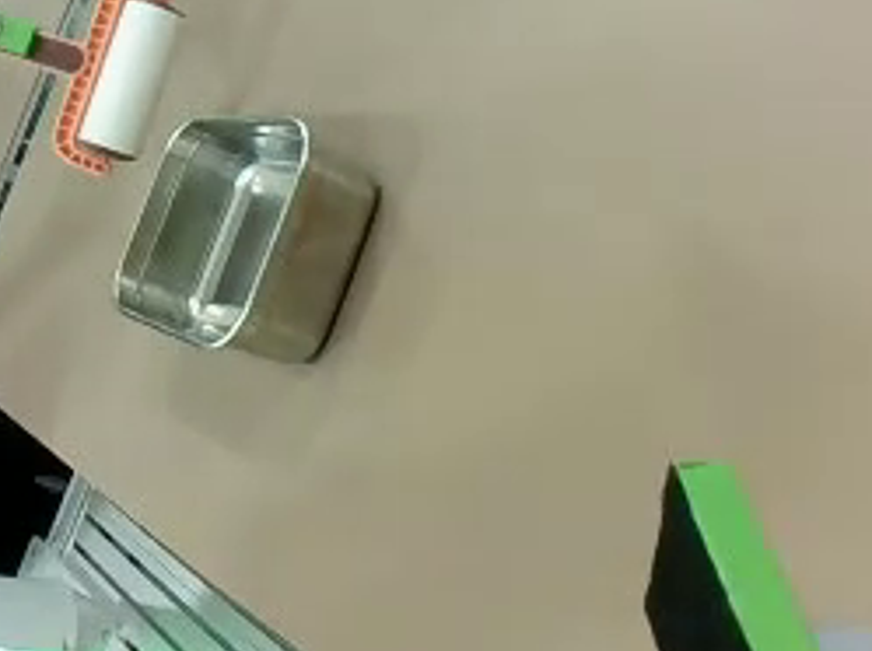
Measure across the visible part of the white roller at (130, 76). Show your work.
True size ≈ 10.3 cm
Opposite edges: (105, 152), (155, 3)
Apparent size = √((155 - 105)² + (152 - 3)²) = 157 px
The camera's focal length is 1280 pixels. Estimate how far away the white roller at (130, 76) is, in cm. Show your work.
Distance from the camera = focal length · true size / apparent size = 1280 · 10.3 / 157 = 84.0 cm
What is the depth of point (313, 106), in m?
0.78
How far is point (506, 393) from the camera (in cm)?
53.1
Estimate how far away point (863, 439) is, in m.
0.38
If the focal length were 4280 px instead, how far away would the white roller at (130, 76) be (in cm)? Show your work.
Distance from the camera = focal length · true size / apparent size = 4280 · 10.3 / 157 = 280.8 cm
